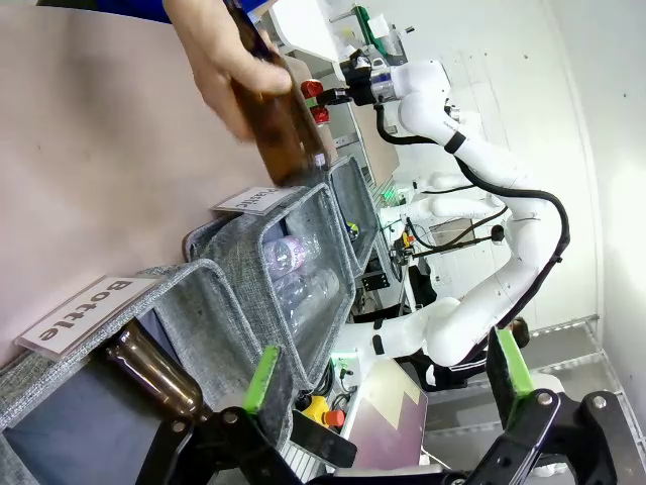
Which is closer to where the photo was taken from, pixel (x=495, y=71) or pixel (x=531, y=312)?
pixel (x=495, y=71)
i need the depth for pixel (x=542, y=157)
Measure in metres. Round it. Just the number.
2.8
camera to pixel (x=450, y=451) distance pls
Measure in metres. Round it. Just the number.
2.8
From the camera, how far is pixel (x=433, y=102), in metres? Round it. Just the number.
0.7
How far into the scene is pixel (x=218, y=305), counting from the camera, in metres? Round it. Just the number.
0.4
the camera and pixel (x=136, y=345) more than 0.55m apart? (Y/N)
N.
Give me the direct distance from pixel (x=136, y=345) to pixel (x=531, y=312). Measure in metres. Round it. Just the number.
3.9
